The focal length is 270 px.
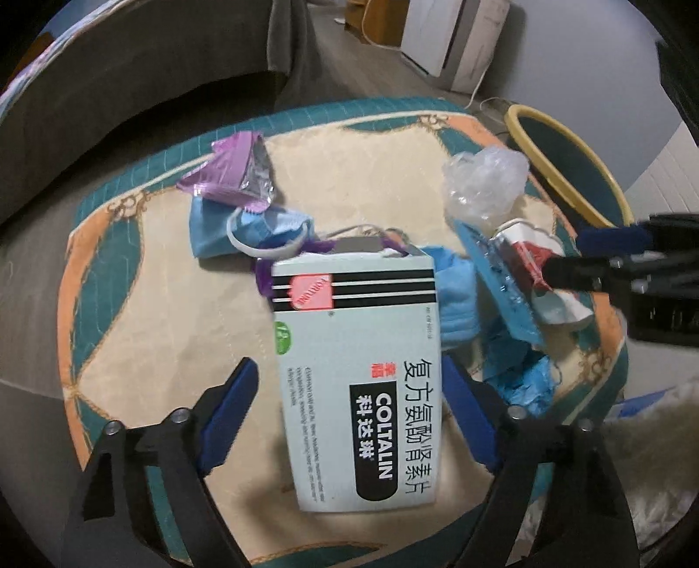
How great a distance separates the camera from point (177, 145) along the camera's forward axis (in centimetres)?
20.3

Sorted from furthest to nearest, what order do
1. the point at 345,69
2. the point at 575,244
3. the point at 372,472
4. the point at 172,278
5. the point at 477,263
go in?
the point at 345,69
the point at 575,244
the point at 172,278
the point at 477,263
the point at 372,472

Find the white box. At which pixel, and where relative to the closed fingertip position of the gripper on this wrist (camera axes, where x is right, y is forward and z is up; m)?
(354, 384), offset (0.002, -0.024, -0.005)

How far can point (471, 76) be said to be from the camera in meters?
0.742

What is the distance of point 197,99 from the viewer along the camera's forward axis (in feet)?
2.124

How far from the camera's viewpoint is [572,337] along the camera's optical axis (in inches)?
6.31

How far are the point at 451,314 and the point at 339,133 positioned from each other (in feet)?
0.649

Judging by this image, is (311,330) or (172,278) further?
(172,278)

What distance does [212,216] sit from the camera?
0.493 feet

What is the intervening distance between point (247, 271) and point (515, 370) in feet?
0.594

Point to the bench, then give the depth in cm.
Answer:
[144, 315], 14.8 cm

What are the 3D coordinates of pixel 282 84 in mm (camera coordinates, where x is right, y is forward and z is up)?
(-171, 523, 513)

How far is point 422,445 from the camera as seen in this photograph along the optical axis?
0.334 feet

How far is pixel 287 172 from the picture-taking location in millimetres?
205

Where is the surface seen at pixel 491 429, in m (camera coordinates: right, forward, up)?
(0.042, 0.063, -0.042)

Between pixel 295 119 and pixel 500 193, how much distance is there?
20.1 centimetres

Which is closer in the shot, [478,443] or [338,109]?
[478,443]

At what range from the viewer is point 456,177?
0.621 feet

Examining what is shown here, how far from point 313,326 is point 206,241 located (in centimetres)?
10.1
